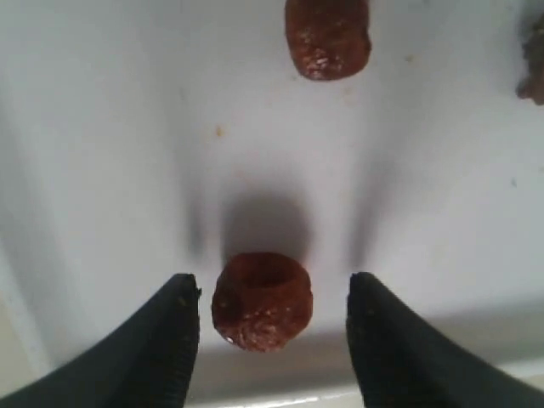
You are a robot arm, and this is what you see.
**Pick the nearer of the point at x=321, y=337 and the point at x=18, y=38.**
the point at x=18, y=38

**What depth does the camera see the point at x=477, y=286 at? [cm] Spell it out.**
thirteen centimetres

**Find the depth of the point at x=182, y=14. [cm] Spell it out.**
eleven centimetres

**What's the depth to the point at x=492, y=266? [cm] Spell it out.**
thirteen centimetres

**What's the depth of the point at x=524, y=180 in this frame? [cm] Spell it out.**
twelve centimetres

